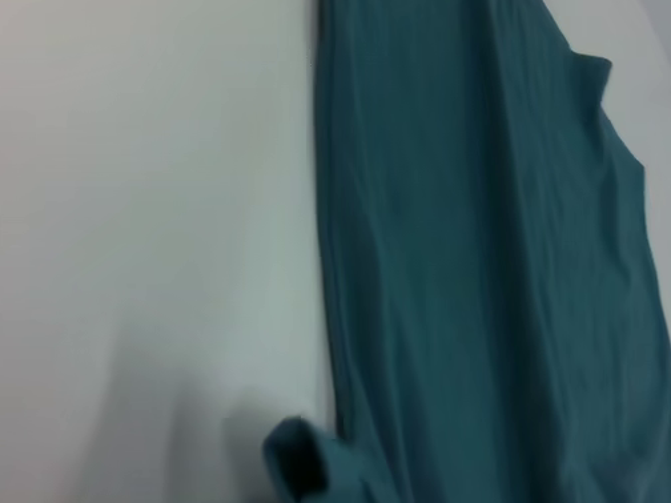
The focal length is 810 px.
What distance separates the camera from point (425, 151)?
37.4 cm

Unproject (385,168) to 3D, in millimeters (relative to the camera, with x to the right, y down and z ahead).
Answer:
(20, -34, 332)

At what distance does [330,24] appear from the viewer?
1.053ft

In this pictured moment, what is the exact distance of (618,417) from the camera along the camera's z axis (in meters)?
0.516

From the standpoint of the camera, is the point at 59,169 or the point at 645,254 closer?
the point at 59,169

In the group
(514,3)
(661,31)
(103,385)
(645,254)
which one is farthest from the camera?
(661,31)

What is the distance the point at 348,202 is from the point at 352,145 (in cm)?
2.7

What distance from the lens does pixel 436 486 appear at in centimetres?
27.8

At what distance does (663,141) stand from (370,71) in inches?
28.87

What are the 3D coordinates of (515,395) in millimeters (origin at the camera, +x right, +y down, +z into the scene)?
(80, 65, 366)

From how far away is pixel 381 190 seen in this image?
1.059ft

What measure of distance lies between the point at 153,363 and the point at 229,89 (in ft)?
0.326

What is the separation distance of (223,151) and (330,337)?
0.072 m

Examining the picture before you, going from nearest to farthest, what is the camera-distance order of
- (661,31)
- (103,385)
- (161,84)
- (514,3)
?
(103,385) → (161,84) → (514,3) → (661,31)

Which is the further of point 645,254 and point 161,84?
point 645,254

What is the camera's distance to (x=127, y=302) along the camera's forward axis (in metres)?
0.198

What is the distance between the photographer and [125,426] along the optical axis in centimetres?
18.9

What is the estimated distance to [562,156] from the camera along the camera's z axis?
57.6 centimetres

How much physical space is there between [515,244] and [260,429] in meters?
0.217

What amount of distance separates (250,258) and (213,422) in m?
0.054

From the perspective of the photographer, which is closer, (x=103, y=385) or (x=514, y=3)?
(x=103, y=385)

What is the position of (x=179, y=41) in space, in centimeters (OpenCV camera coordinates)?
(-4.7, -6.3, 24.3)

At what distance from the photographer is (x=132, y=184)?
21.1 centimetres
